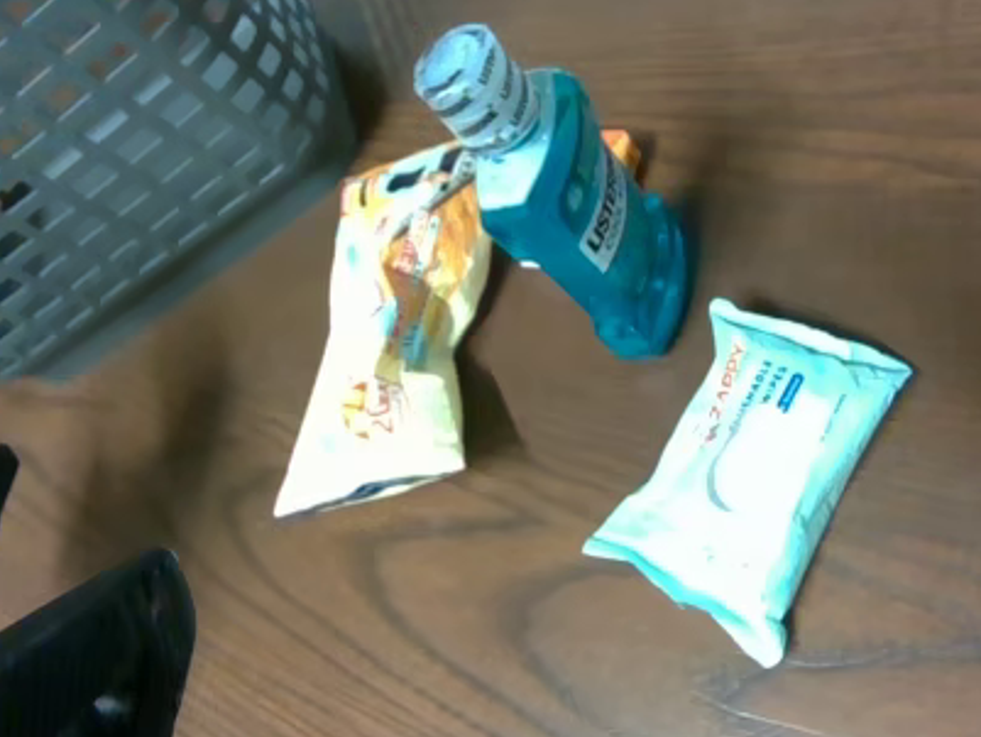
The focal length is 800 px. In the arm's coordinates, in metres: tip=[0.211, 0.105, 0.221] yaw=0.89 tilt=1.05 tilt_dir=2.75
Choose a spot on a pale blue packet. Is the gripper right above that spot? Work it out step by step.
Pale blue packet: pixel (720, 527)
Where the gripper would land: (866, 722)
Offset right in the image ~ -0.036 m
Offset up in the image ~ 0.065 m
Image right, in the arm's axes = (cos(yaw), sin(yaw)) = (cos(0.89), sin(0.89)) = (0.629, 0.777)
Image up, in the arm's axes = (-sin(yaw), cos(yaw)) = (-0.777, 0.629)
Move = offset right * image right + offset up * image up = -0.036 * (0.629, 0.777) + 0.065 * (-0.777, 0.629) = (-0.073, 0.013) m
Target = tip + move = (0.211, 0.105) + (-0.073, 0.013) = (0.138, 0.118) m
Distance to move = sqrt((-0.073)**2 + 0.013**2) = 0.074 m
Lined up (within 0.02 m)? 0.074 >= 0.02, so no
